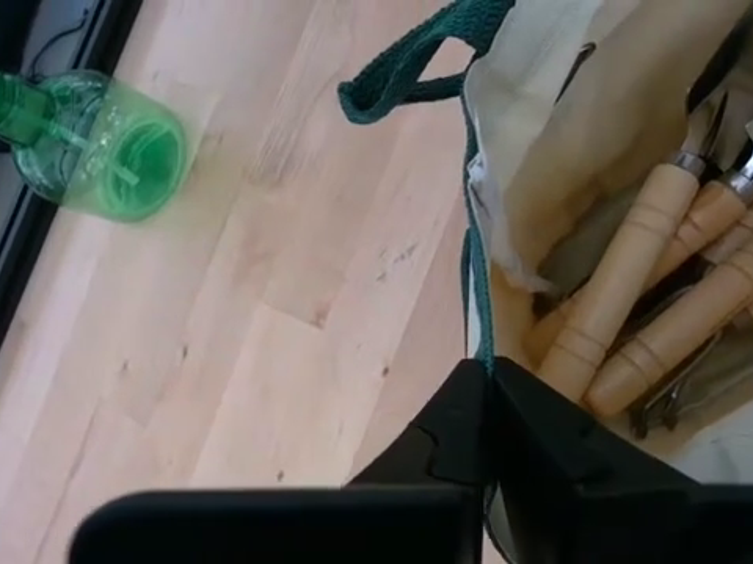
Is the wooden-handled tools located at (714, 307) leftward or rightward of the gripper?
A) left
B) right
B)
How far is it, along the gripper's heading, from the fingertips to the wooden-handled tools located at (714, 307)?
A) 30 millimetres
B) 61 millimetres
B)
